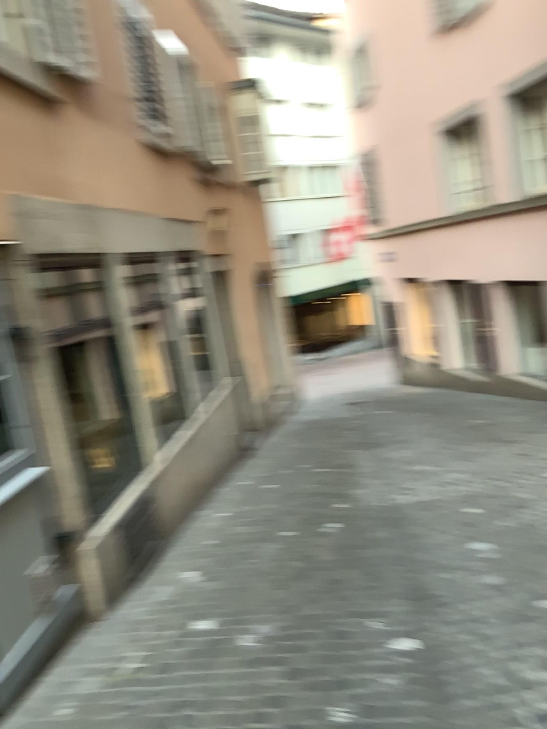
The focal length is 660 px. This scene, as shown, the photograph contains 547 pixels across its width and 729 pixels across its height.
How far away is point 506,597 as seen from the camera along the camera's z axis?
3.35 metres

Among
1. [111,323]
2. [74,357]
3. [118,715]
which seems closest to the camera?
[118,715]

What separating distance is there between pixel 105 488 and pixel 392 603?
199 centimetres

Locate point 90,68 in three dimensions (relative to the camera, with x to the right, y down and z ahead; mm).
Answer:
(-1328, -2145, 4826)

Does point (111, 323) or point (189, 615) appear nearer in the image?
point (189, 615)

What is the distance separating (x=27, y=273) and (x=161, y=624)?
6.62ft

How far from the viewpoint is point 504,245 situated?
180 inches

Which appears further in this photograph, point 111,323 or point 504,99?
point 111,323

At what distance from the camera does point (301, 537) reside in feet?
15.5

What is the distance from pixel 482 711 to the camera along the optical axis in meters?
2.47

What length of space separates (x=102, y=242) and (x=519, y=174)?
111 inches

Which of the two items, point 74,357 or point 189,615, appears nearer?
point 189,615

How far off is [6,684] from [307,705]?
4.33ft

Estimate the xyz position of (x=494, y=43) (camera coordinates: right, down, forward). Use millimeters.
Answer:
(1236, -1795, 3709)

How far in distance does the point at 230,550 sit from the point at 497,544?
1.80 m

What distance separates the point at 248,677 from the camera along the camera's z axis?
9.60 feet

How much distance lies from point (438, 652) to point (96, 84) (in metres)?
4.38

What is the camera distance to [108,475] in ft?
14.7

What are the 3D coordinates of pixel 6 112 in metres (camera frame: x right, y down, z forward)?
(-1.44, -1.36, 3.60)

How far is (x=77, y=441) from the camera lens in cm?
406

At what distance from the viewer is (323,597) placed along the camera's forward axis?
12.1 ft

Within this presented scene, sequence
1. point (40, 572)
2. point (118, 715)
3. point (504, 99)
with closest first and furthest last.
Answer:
1. point (118, 715)
2. point (40, 572)
3. point (504, 99)

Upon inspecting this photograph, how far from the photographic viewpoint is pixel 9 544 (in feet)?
10.1
